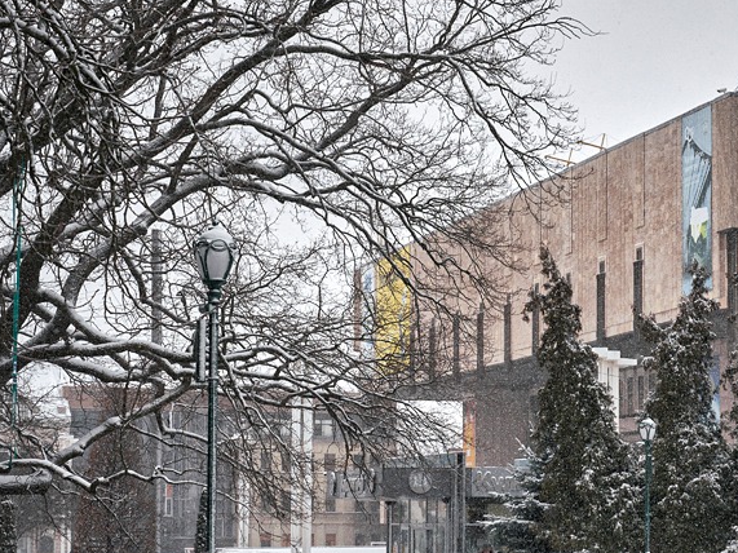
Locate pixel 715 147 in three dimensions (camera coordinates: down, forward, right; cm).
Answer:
(-580, 7346, 1555)

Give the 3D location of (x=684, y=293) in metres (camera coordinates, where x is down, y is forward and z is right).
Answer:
(0.79, 75.65, 14.62)

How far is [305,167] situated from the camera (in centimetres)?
2993

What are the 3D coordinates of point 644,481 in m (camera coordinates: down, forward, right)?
(5.35, 42.48, 7.18)

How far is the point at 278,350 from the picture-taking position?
31.4m

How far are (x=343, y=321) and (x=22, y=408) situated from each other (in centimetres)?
1245

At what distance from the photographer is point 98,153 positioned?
14102mm

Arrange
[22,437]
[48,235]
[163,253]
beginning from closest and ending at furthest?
[48,235] < [163,253] < [22,437]

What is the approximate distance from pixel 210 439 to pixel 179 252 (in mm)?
13405

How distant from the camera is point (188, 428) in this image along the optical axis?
53939mm

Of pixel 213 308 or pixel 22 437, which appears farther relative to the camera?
pixel 22 437

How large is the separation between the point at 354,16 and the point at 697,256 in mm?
47955

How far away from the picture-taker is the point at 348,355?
106ft

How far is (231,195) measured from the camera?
30.8 metres

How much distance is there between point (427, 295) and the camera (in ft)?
101

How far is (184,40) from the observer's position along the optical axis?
29.1m

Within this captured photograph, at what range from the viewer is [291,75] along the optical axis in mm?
29809

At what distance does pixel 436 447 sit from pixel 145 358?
22.1ft

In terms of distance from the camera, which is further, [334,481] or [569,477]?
[569,477]

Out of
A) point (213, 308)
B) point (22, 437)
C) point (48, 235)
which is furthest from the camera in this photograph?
point (22, 437)

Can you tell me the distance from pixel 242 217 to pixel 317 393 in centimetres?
383

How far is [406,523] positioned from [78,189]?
1444 inches

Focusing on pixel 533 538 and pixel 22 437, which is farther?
pixel 533 538
